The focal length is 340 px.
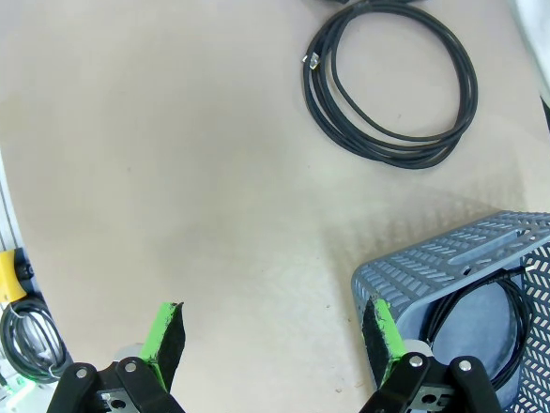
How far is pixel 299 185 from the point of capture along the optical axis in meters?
0.294

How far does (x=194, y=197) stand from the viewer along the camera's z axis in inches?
11.41

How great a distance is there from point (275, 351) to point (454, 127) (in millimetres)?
275

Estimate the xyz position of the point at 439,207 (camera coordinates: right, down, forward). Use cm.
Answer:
(16.0, 0.1, 30.4)

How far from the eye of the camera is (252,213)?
0.963 ft

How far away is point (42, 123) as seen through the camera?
0.274 metres

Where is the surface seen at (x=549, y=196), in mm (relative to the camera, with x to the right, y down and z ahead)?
(328, -14, 312)

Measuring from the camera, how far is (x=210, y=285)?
29.7 cm

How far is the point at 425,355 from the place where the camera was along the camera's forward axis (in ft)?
0.303

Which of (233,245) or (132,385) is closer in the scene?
(132,385)

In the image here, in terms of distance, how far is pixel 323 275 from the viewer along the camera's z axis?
302 mm

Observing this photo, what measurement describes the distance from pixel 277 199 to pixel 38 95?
0.265 meters

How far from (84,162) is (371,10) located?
0.999 feet

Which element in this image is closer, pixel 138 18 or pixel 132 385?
pixel 132 385

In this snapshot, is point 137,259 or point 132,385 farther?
point 137,259

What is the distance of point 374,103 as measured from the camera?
0.958 ft

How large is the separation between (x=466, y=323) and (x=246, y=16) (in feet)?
1.258

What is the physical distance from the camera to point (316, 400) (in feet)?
1.025

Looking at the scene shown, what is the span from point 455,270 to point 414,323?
12.7 cm

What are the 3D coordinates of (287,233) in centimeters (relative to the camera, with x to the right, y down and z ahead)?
(1.1, 2.3, 29.7)

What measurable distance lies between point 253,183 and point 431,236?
177 mm
